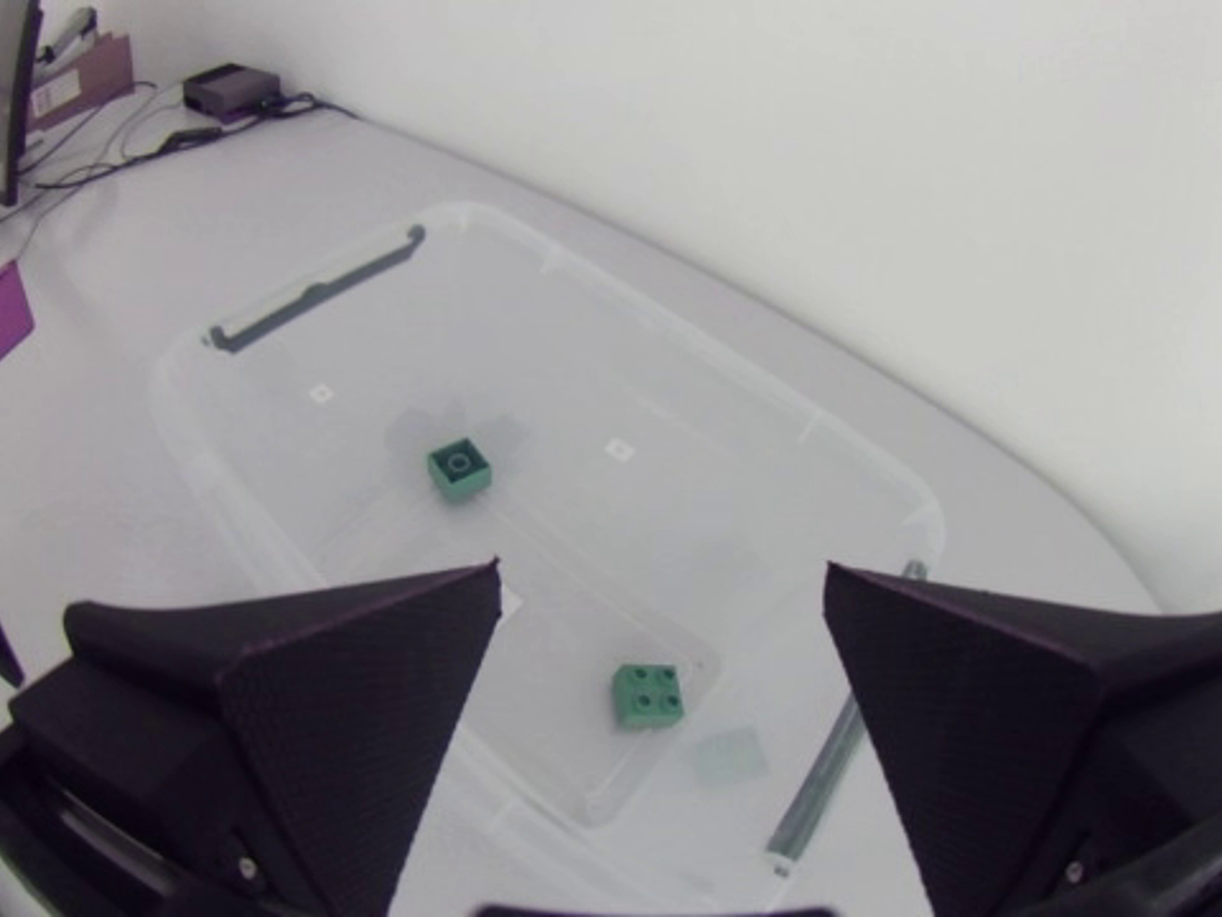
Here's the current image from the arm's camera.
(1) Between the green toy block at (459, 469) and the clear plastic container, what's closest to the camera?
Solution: the clear plastic container
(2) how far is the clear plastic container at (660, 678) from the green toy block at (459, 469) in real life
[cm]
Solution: about 17 cm
